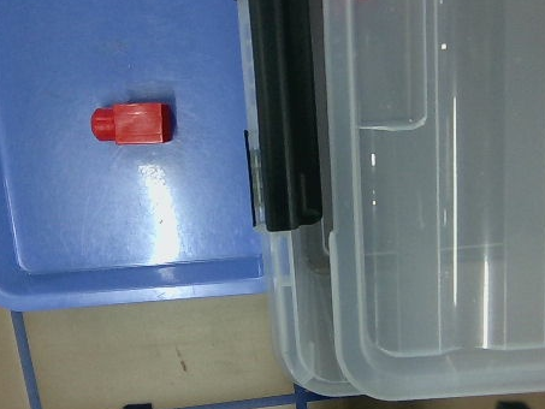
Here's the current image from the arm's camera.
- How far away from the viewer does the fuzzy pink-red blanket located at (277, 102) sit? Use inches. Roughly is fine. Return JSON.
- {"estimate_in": null}
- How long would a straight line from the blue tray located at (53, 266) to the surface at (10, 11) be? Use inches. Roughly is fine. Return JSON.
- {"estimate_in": 8}
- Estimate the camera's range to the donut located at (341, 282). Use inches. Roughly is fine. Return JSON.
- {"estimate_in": null}
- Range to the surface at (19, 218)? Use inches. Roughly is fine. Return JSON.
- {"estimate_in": 19}
